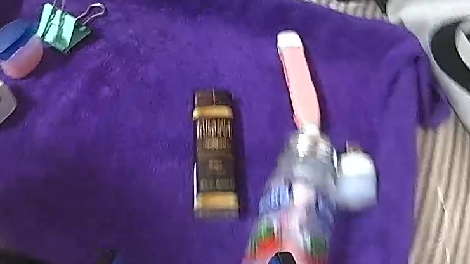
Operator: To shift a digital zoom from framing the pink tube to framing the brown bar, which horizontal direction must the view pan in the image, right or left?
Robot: left
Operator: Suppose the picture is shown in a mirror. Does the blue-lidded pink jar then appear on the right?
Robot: yes
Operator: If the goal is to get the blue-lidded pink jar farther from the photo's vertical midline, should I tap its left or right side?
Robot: right
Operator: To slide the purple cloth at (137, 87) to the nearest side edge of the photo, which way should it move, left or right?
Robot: left
